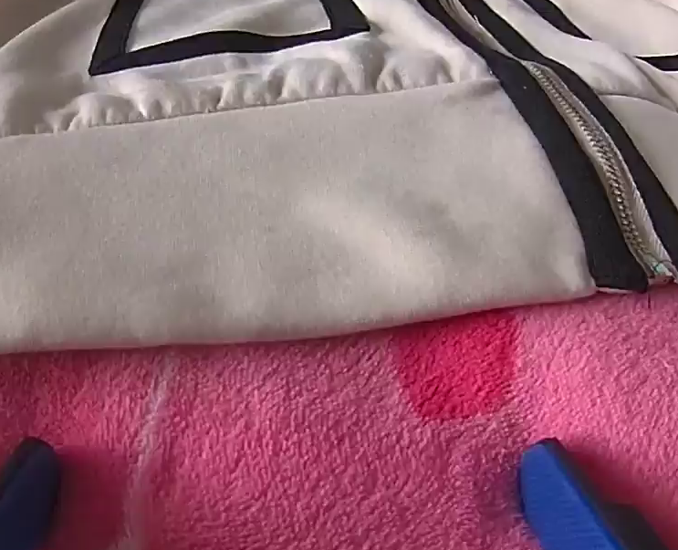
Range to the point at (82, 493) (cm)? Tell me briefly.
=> It's about 9.3 cm away.
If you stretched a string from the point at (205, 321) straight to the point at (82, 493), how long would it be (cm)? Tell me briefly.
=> Just about 4.2 cm.
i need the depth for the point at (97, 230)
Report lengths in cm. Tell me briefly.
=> Maybe 11.7 cm.
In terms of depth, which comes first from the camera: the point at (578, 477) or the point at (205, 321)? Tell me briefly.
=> The point at (578, 477), by the look of it.
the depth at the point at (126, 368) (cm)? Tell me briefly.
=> Somewhere near 10.9 cm.
